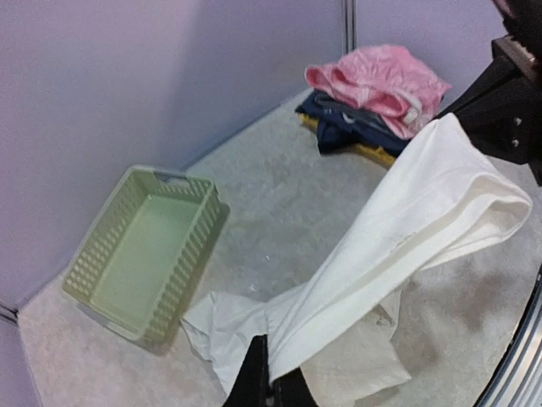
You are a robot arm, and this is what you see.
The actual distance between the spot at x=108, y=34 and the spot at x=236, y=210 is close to 398mm.
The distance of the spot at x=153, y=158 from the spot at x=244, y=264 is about 305mm.
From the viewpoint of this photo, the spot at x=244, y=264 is 471mm away.
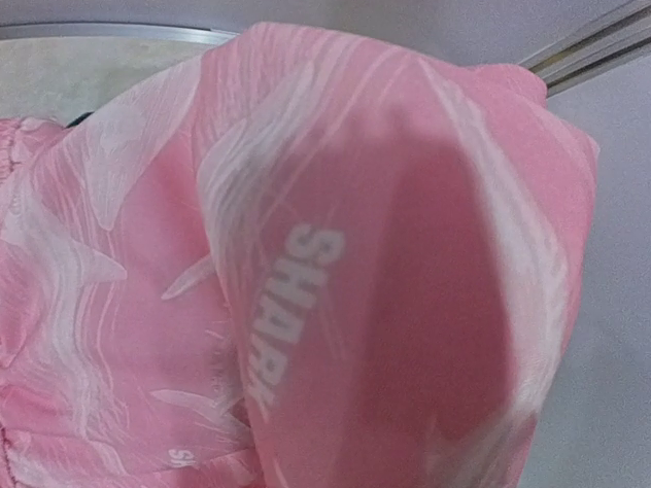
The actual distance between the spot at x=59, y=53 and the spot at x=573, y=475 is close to 561mm.
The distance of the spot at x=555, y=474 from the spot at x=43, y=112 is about 525mm.
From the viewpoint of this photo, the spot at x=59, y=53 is 222mm away.
